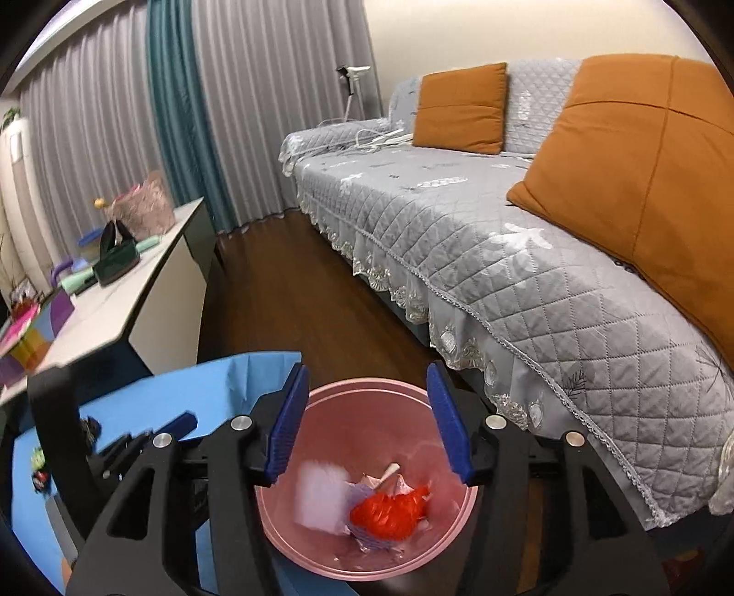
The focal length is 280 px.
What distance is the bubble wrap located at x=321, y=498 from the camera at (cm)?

around 33.4 cm

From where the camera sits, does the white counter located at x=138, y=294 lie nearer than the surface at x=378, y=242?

yes

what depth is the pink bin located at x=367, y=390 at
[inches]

around 13.9 in

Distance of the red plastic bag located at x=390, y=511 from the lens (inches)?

around 12.5 in

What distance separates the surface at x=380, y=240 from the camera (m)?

around 0.651 m

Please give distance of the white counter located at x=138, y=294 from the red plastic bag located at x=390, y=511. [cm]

around 54.4 cm

